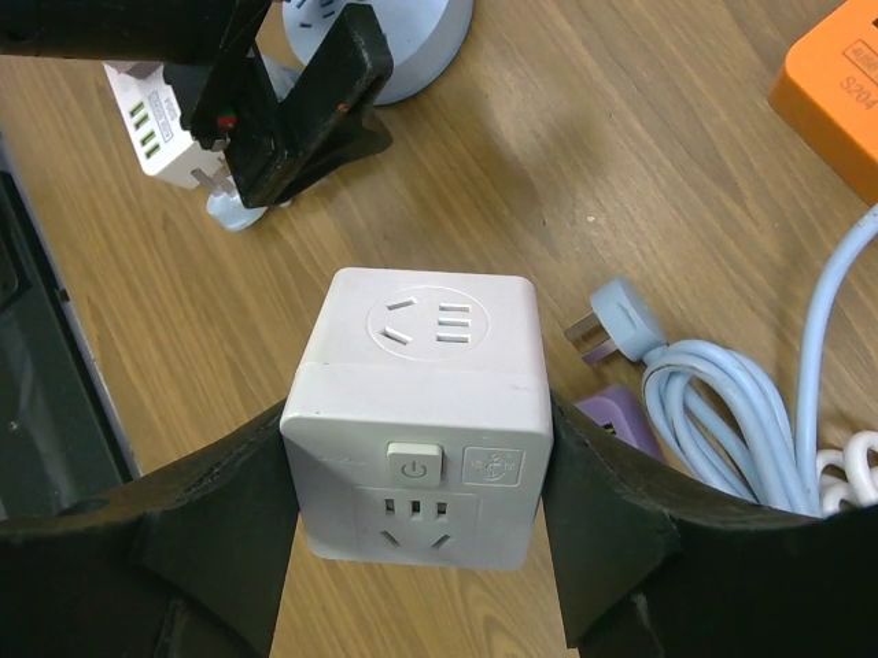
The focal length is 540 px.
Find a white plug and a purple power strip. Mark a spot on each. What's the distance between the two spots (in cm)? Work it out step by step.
White plug: at (416, 421), depth ≈ 11.3 cm
Purple power strip: at (613, 407), depth ≈ 22.4 cm
Offset in the image plane ≈ 7.7 cm
Depth offset = 22.4 - 11.3 = 11.1 cm
Distance = √(offset in the image plane² + depth offset²) = √(7.7² + 11.1²) = 13.5 cm
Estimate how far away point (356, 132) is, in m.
0.233
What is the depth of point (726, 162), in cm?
24.2
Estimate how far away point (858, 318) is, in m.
0.223
